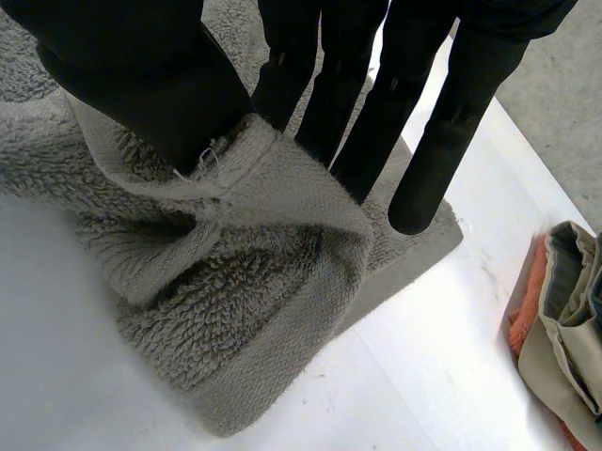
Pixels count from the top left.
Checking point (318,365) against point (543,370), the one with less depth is point (318,365).
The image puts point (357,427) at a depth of 163 mm.
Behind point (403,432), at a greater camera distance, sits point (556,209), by 322 mm.
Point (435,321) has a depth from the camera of 227 mm.
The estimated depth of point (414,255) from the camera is 241 mm.
